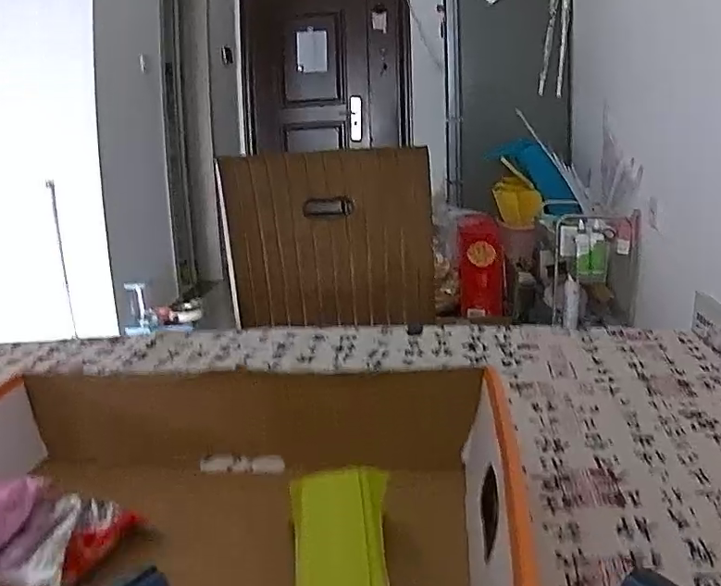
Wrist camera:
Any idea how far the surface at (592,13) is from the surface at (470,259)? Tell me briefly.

129 centimetres

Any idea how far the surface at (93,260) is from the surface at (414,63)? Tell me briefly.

274 centimetres

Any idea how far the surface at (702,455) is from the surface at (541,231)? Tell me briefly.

185 centimetres

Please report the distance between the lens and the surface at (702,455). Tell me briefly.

Roughly 42 centimetres from the viewpoint.

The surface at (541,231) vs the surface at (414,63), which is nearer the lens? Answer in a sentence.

That's the surface at (541,231).

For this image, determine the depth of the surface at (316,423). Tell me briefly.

43 centimetres from the camera.

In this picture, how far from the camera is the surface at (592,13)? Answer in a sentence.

That's 242 centimetres.

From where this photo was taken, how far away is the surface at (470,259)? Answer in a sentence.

The depth is 187 centimetres.

